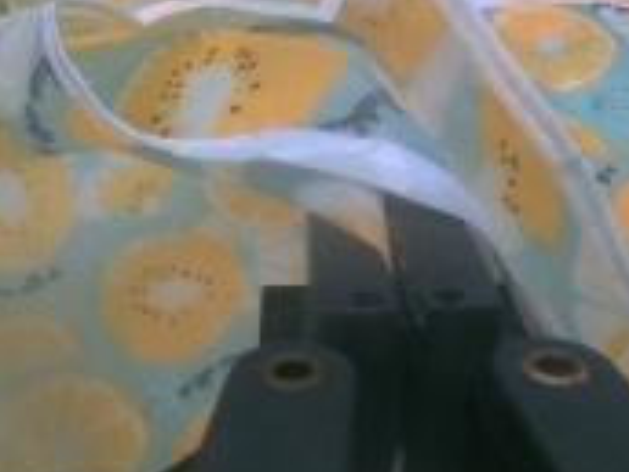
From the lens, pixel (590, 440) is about six centimetres away.
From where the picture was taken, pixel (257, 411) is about seven centimetres away.
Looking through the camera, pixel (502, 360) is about seven centimetres away.
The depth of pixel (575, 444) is six centimetres.
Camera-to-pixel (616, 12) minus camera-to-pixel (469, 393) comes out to twenty-six centimetres.
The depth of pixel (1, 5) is thirty-two centimetres.
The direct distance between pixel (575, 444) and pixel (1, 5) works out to thirty-one centimetres.
